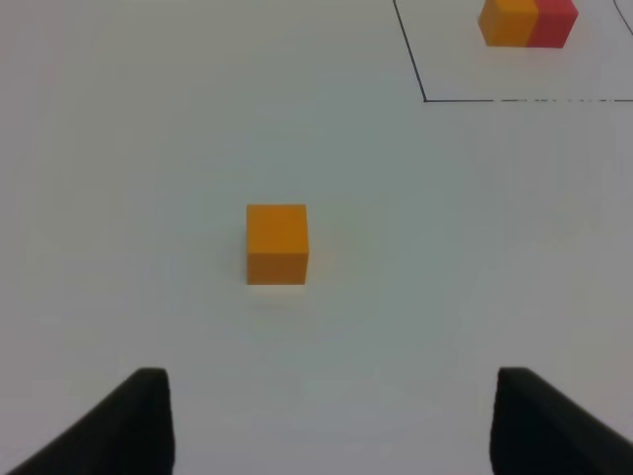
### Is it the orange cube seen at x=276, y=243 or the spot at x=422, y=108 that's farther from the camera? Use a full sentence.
Seen from the camera, of the orange cube seen at x=276, y=243 and the spot at x=422, y=108 the further one is the spot at x=422, y=108.

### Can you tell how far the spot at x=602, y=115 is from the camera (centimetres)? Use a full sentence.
The distance between the lens and the spot at x=602, y=115 is 54.1cm.

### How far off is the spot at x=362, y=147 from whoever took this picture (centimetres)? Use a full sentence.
The spot at x=362, y=147 is at a depth of 48.8cm.

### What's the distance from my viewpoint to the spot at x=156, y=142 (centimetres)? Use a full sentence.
The spot at x=156, y=142 appears at a camera distance of 47.0cm.

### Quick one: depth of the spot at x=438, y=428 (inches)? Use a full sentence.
In camera coordinates, the spot at x=438, y=428 has a depth of 13.7in.

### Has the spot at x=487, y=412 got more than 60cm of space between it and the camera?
No

